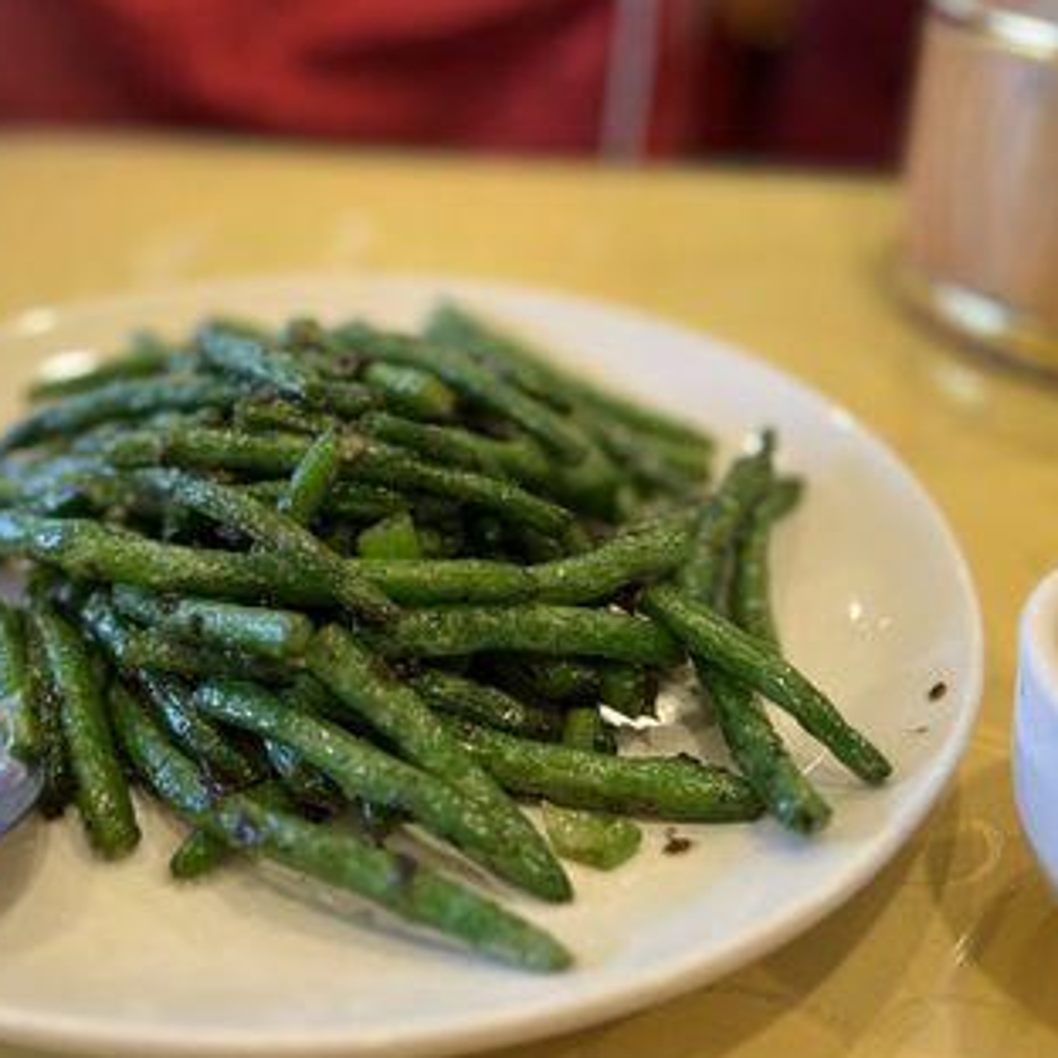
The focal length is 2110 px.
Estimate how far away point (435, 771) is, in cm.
40.2
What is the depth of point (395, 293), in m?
0.594
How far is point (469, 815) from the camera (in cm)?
39.3
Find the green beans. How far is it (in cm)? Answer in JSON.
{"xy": [378, 608], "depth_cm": 42.5}
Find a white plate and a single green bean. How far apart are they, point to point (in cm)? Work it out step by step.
White plate: pixel (249, 930), depth ≈ 38.8 cm
Single green bean: pixel (337, 856), depth ≈ 38.8 cm
Offset in the image plane ≈ 2.1 cm
Depth offset = 38.8 - 38.8 = 0.0 cm
Distance = √(offset in the image plane² + depth offset²) = √(2.1² + 0.0²) = 2.1 cm
